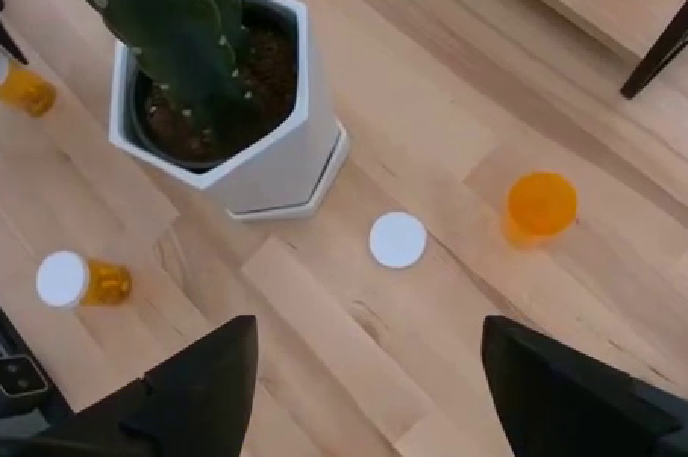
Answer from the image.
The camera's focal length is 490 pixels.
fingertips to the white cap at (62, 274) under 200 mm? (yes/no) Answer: no
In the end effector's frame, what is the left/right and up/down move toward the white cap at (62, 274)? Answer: left 223 mm, then down 98 mm
